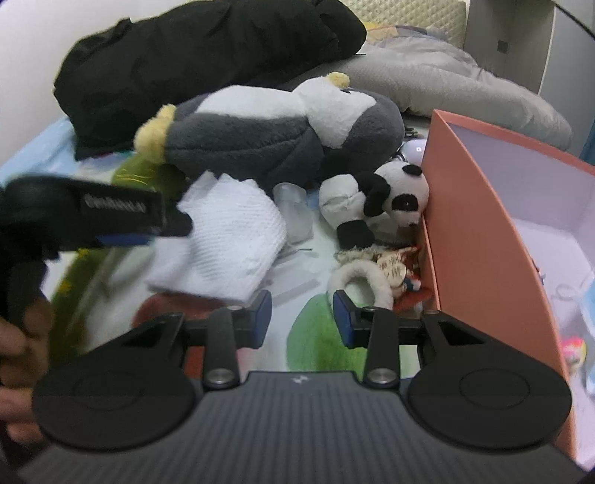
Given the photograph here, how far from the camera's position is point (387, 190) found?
0.780ft

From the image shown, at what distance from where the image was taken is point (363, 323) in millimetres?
94

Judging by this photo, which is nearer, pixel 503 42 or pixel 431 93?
pixel 431 93

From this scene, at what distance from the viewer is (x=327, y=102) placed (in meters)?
0.290

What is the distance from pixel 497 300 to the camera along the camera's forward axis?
109mm

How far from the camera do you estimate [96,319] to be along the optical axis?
0.186m

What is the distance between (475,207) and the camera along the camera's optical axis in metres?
0.151

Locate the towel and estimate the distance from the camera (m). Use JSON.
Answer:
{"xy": [227, 238], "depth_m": 0.220}

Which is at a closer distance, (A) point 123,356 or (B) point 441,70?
(A) point 123,356

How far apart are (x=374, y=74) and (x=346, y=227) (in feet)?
1.150

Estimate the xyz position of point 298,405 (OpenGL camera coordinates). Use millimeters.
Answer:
(-1, -35, -47)

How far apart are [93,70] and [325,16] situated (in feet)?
1.448

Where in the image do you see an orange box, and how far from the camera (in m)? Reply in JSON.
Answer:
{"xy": [483, 231], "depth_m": 0.136}

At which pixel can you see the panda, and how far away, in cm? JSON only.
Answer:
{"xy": [376, 201], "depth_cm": 24.7}

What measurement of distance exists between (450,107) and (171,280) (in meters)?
0.593

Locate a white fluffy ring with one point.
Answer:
(361,279)

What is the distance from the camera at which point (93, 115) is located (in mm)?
367

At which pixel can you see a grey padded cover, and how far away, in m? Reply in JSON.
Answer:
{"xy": [465, 86], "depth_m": 0.462}

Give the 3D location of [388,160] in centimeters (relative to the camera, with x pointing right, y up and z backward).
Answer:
(10.8, 8.8, -33.0)

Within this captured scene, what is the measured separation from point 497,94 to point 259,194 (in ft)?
2.045

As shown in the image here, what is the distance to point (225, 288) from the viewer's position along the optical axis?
198mm

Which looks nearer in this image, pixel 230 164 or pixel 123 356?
pixel 123 356
